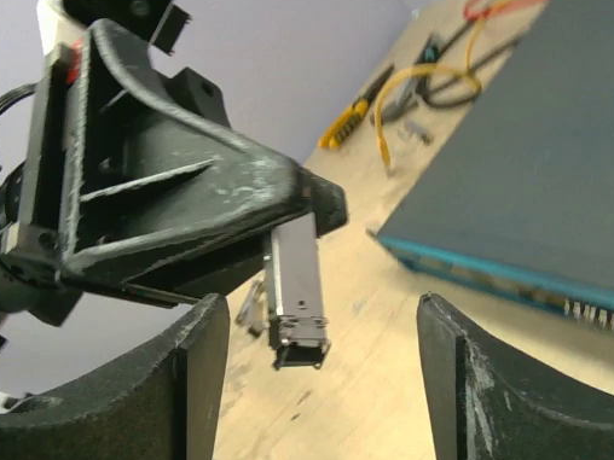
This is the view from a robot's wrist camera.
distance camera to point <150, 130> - 19 cm
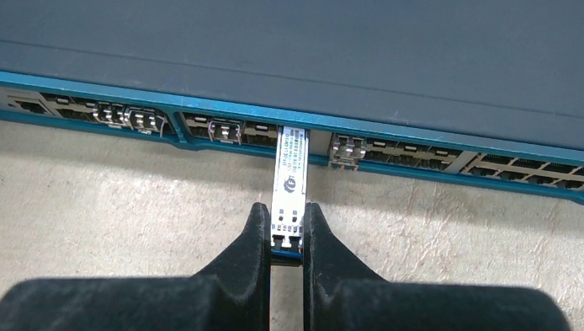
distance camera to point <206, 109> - 15 cm
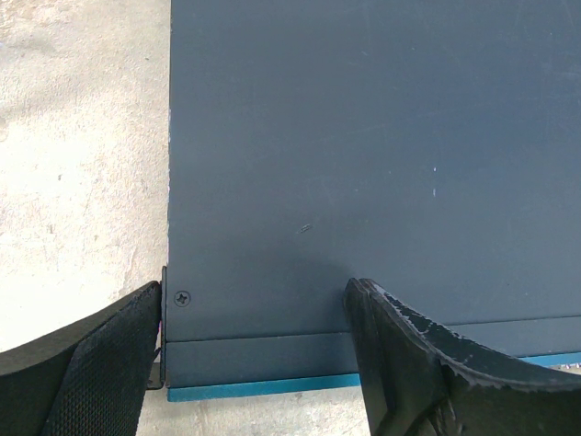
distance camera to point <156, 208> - 18 cm
